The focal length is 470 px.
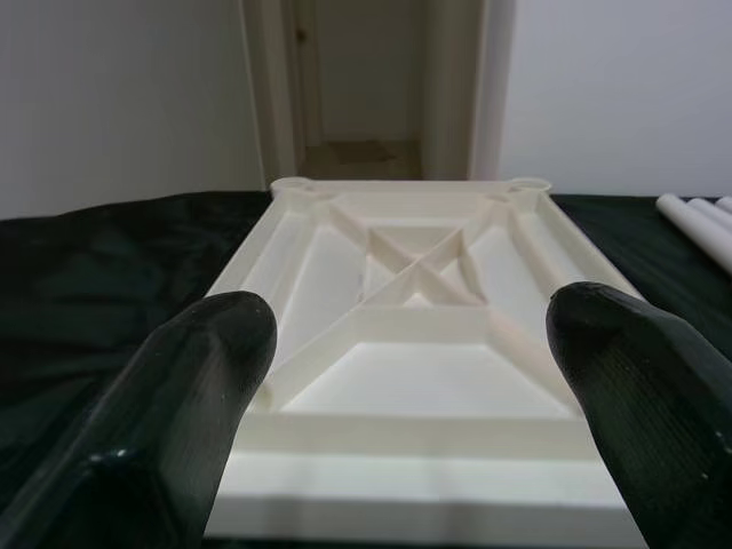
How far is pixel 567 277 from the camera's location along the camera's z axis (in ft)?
1.230

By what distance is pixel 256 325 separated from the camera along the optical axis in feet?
0.299

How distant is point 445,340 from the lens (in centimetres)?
32.4

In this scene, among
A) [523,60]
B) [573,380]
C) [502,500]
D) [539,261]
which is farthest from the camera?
[523,60]

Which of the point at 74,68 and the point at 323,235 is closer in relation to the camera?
the point at 323,235

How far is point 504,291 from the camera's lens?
38.3cm

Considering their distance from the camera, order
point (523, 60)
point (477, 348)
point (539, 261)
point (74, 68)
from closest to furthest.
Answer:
point (477, 348)
point (539, 261)
point (523, 60)
point (74, 68)

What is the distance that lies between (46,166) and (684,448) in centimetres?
94.5

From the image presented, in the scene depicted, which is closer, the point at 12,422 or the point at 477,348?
the point at 12,422

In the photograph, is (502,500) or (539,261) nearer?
(502,500)

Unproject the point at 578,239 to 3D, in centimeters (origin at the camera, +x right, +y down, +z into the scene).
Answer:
(19.0, -3.5, 42.1)

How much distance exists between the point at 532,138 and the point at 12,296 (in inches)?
23.16

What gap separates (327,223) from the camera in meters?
0.488

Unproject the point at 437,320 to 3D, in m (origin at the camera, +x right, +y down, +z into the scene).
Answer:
(0.047, 0.031, 0.326)

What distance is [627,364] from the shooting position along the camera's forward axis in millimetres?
73

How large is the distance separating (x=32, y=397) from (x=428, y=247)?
12.30 inches

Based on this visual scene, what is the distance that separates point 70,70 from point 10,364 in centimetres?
71.9

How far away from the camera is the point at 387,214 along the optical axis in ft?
1.690

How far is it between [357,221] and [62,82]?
67.6 cm

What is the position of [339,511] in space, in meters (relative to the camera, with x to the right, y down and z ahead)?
(-0.013, 0.097, 0.190)

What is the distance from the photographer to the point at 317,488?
0.194 m

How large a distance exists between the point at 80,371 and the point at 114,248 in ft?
0.612

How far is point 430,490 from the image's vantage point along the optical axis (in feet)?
0.636
